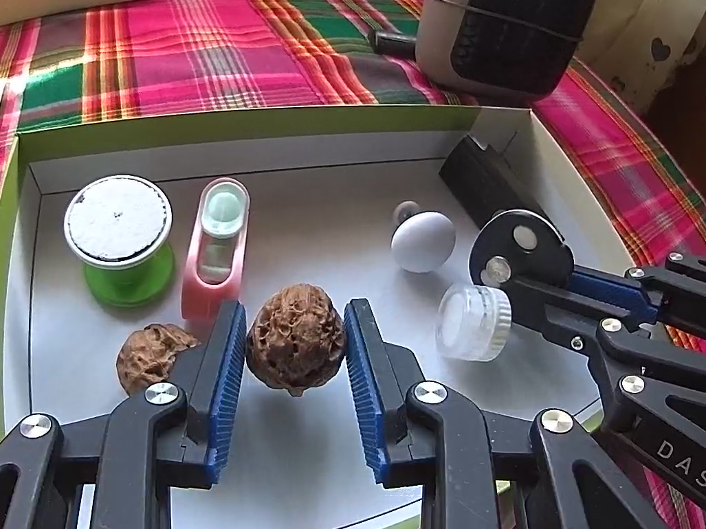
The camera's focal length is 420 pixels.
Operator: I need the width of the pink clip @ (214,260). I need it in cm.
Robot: Somewhere near 1.7 cm.
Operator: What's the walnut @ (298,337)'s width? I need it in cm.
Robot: The walnut @ (298,337): about 2.5 cm.
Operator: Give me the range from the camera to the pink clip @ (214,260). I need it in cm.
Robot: 13.1 cm, roughly.
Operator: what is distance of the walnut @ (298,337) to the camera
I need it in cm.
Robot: Estimated at 10.4 cm.
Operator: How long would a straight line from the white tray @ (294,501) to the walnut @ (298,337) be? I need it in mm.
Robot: It comes to 56 mm.
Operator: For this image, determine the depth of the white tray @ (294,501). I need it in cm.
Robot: 10.5 cm.
